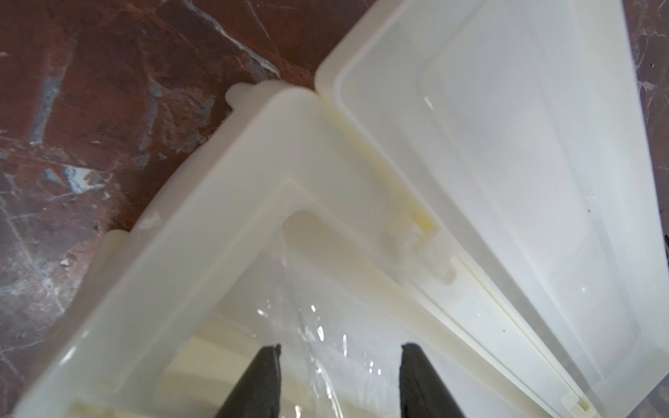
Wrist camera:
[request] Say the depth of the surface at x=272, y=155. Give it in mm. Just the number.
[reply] 71
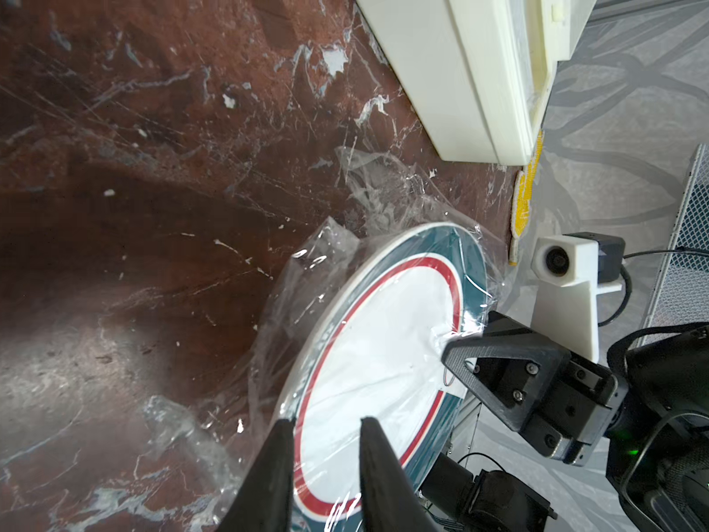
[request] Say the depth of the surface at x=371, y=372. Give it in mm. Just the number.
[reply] 164
